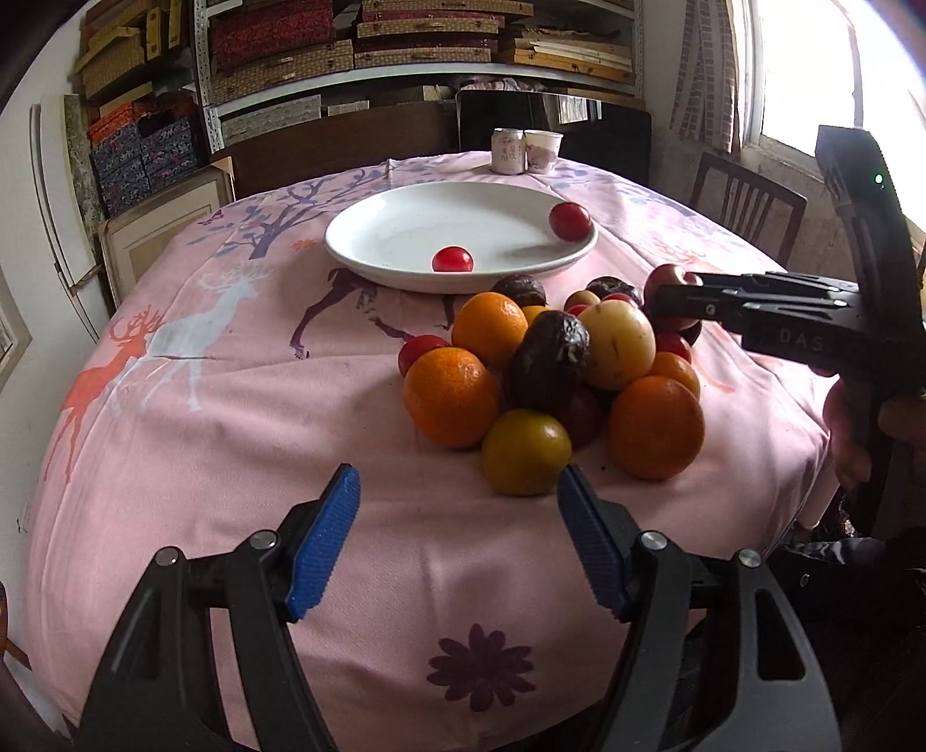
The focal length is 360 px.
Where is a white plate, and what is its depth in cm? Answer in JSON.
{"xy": [390, 236], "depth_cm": 34.5}
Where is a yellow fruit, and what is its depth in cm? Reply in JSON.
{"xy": [525, 450], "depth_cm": 13.0}
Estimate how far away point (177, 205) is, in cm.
88.2
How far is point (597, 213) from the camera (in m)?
0.420
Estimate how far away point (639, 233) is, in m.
0.371
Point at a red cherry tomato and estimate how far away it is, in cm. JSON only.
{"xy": [570, 220], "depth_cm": 29.4}
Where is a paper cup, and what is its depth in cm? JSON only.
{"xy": [541, 142], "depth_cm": 54.1}
